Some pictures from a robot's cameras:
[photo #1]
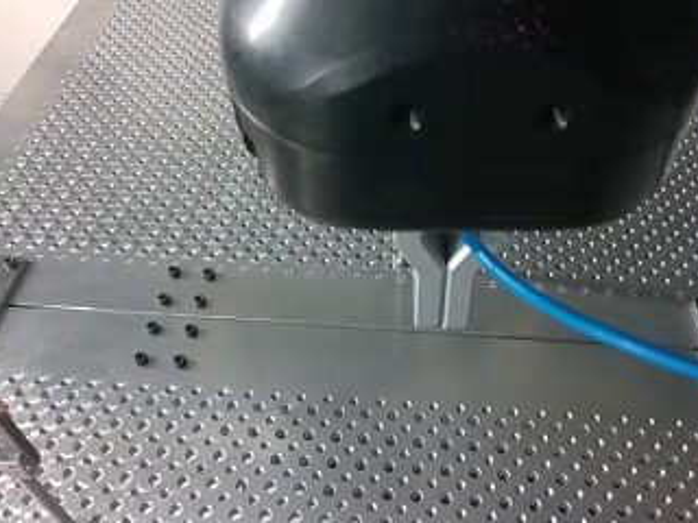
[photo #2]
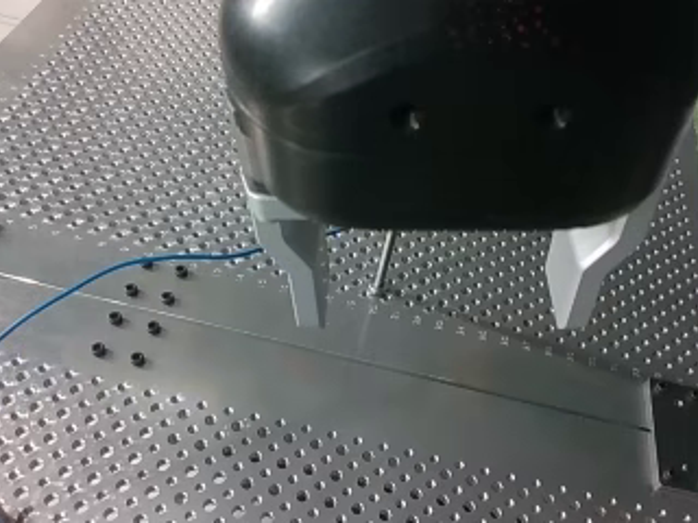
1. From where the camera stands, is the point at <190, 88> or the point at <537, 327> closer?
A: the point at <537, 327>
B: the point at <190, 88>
A
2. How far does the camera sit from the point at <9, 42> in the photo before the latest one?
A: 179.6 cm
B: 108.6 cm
A
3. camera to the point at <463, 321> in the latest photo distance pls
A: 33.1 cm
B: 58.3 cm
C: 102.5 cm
B
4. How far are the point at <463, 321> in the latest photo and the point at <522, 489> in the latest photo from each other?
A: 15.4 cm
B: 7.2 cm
A
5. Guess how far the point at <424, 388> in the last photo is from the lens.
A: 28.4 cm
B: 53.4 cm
B
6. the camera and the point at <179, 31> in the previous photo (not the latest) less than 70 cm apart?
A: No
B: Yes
A
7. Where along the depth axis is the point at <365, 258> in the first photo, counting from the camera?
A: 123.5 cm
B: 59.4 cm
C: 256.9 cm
B
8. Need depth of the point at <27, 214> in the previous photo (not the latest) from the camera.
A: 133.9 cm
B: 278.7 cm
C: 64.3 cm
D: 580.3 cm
C
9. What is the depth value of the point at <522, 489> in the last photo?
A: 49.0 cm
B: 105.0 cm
A
